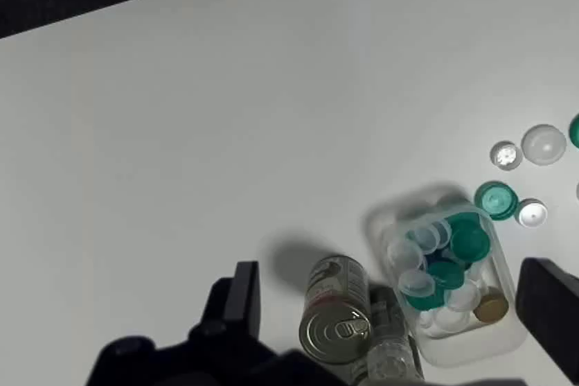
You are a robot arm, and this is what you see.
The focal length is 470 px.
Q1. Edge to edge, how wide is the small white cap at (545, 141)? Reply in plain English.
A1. Side to side, the width of the small white cap at (545, 141) is about 4.4 centimetres.

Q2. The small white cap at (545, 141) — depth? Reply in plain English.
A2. The range from the camera to the small white cap at (545, 141) is 48.4 centimetres.

